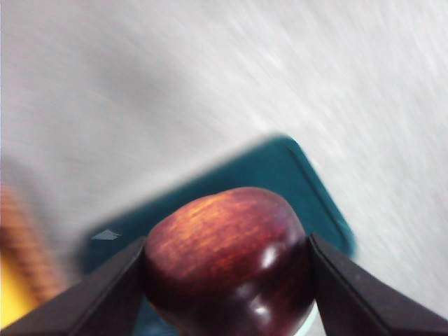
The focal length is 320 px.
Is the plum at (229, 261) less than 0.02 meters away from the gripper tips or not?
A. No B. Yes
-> A. No
